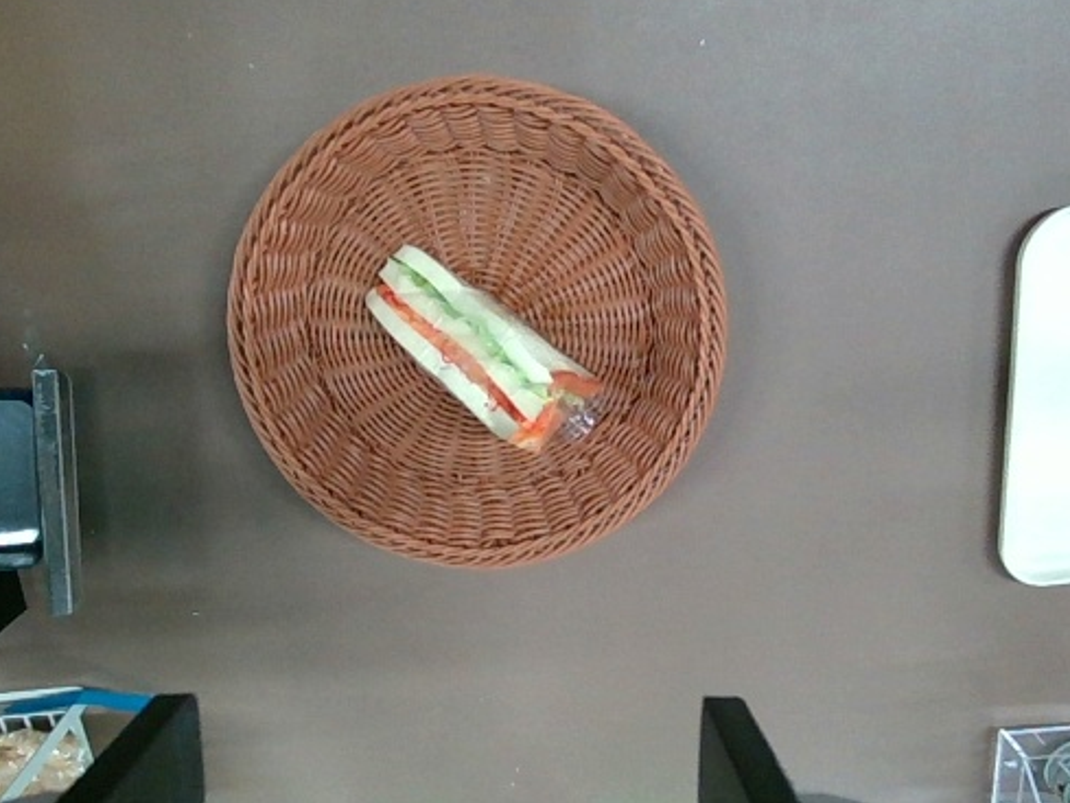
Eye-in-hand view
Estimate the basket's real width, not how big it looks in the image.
0.292 m
